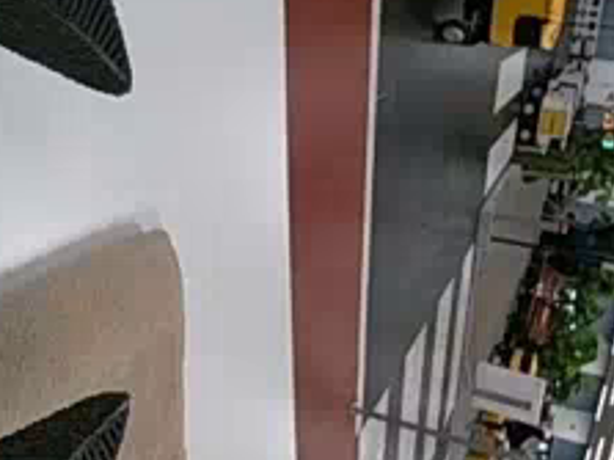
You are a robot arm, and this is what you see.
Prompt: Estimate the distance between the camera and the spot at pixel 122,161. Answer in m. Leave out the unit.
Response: 0.38

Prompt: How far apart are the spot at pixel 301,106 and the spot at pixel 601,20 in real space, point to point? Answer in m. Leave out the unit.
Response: 13.31

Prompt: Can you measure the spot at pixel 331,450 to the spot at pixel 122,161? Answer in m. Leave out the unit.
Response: 3.41

